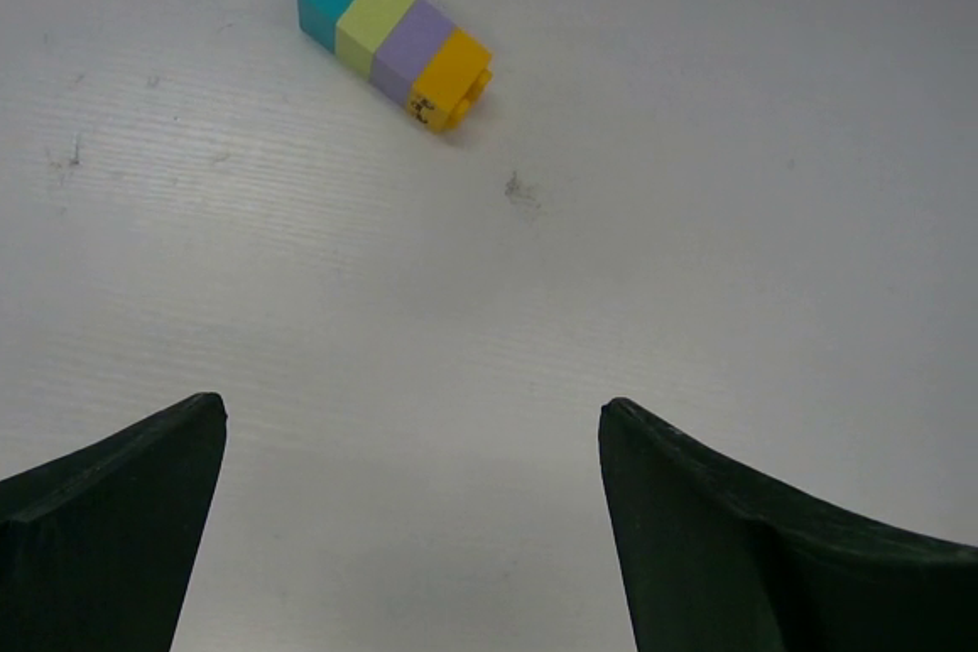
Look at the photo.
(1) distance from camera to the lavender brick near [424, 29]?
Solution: 26.4 centimeters
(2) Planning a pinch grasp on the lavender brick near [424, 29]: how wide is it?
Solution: 1.8 centimeters
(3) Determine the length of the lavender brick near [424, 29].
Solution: 3.9 centimeters
